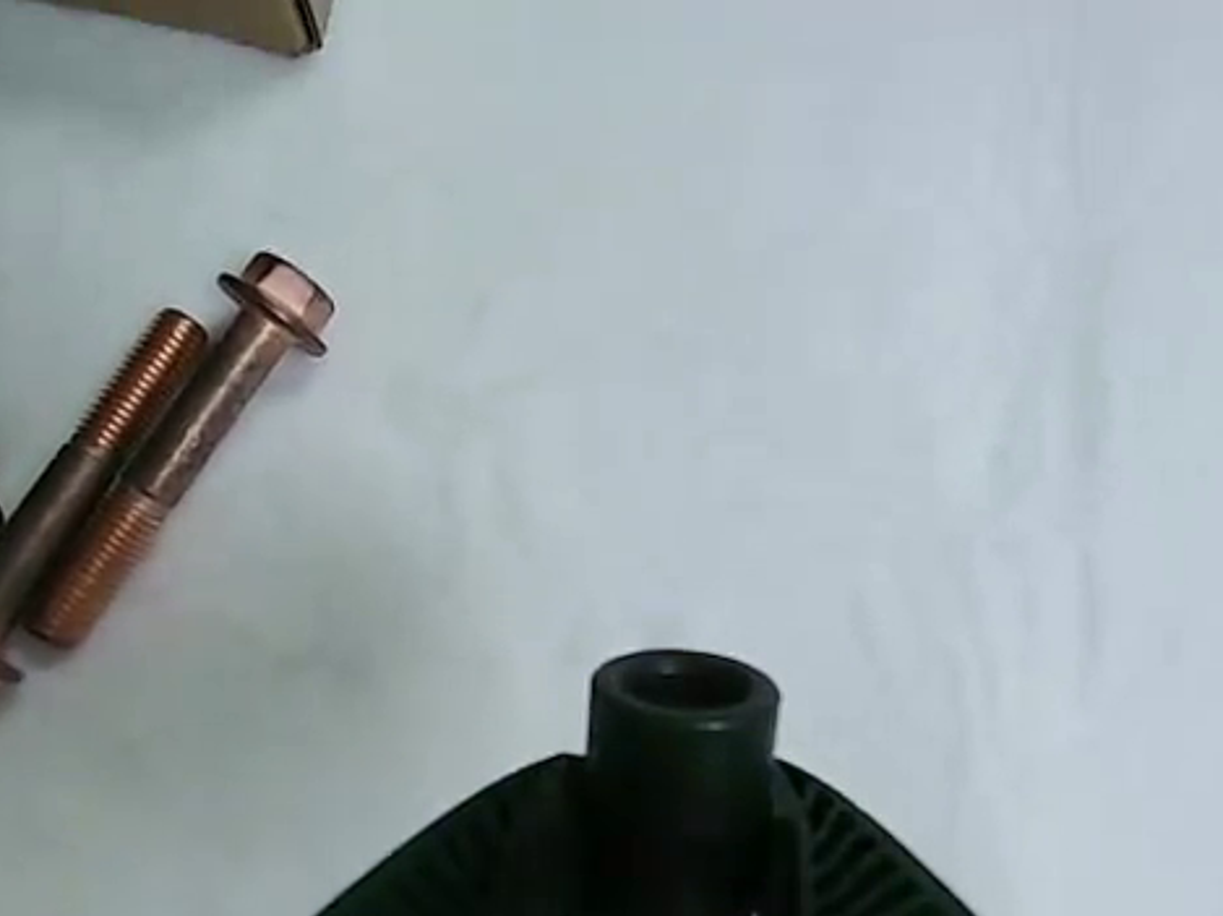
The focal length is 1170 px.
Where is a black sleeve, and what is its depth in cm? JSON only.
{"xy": [676, 786], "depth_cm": 12.2}
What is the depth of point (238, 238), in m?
0.213
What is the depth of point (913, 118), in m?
0.227
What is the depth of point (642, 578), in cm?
21.0
